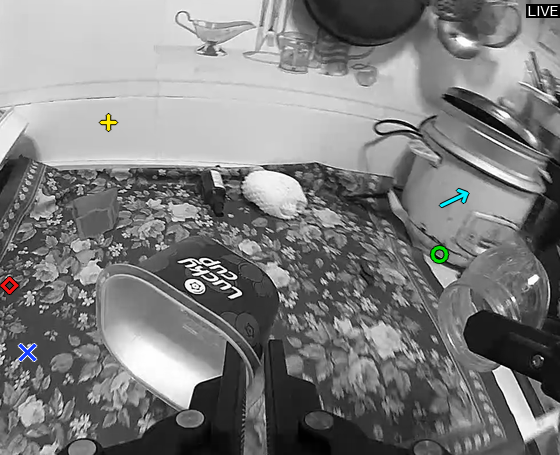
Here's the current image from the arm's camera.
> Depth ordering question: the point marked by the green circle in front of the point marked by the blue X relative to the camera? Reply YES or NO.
NO
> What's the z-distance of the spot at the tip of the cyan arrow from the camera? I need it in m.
About 0.500 m
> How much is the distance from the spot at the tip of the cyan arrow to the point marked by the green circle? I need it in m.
About 0.126 m
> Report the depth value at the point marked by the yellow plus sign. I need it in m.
About 0.557 m
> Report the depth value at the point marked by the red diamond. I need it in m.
About 0.367 m
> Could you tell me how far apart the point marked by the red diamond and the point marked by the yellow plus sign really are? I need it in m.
About 0.332 m
